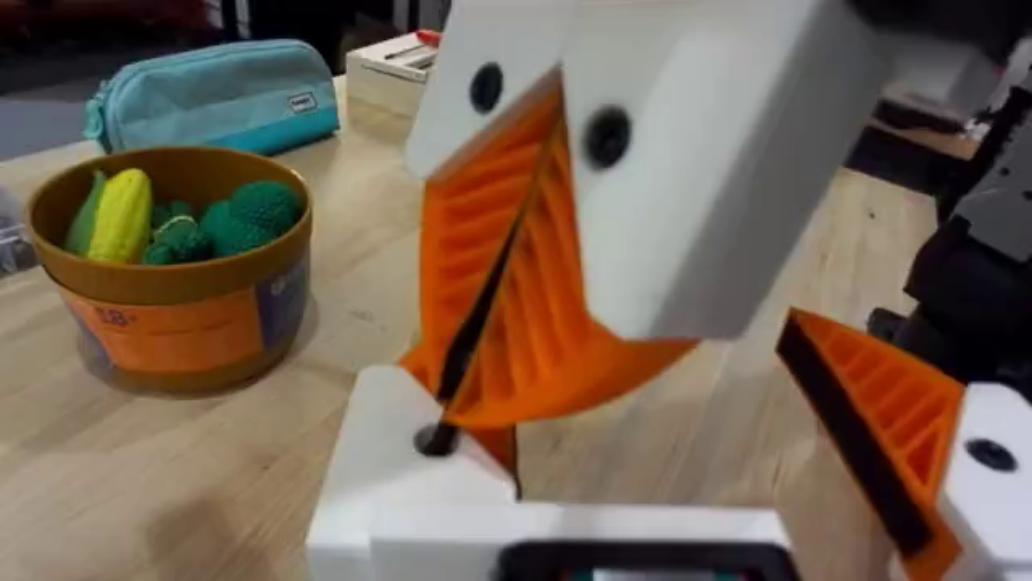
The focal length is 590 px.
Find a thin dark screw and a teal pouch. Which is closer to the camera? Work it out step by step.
Thin dark screw: at (481, 325), depth ≈ 16.0 cm
Teal pouch: at (218, 89), depth ≈ 52.1 cm
Comparison: 16.0 < 52.1
Closer to the camera: thin dark screw
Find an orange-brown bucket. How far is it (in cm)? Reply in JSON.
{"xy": [170, 313], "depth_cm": 29.8}
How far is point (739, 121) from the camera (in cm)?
9.4
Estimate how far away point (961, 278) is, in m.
0.38
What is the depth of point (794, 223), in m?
0.11
